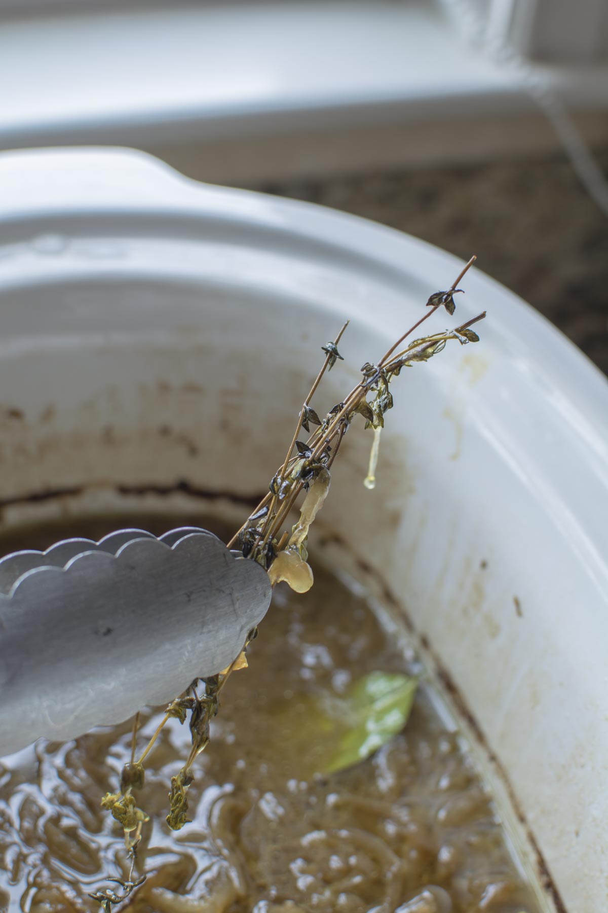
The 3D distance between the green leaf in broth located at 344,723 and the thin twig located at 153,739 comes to 11.4 cm.
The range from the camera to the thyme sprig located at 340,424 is 22.5 cm.
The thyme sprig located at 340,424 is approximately 1.5 cm in width.
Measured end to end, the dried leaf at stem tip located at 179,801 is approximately 1.1 cm.
